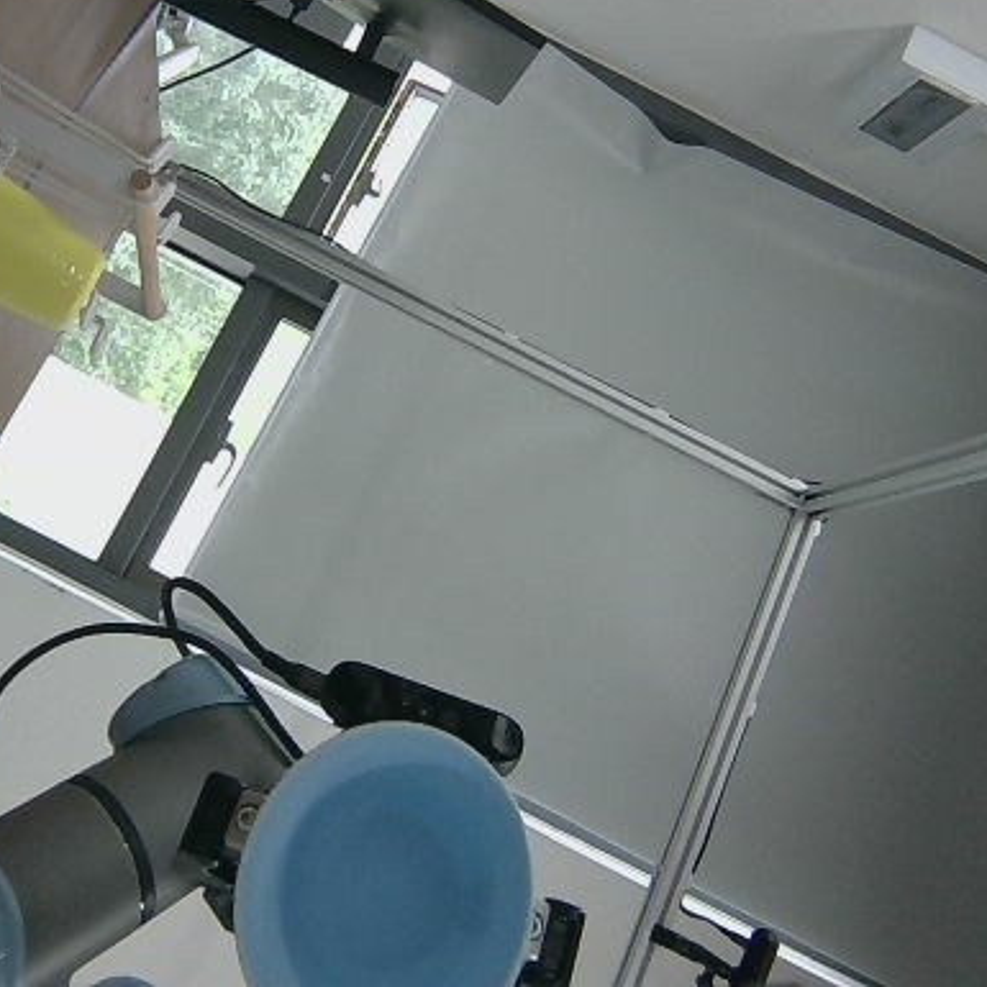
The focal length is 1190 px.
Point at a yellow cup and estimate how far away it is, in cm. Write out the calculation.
Location: (19, 257)
Endpoints: (3, 303), (50, 209)
Span in pixels = √((50 − 3)² + (303 − 209)²) = 105 px
Actual span ≈ 6.3 cm
Distance = focal length × actual span ÷ span in pixels = 1190 × 6.3 ÷ 105 = 71.4 cm
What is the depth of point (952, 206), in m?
2.942
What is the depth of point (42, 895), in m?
0.526
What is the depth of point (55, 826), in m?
0.557
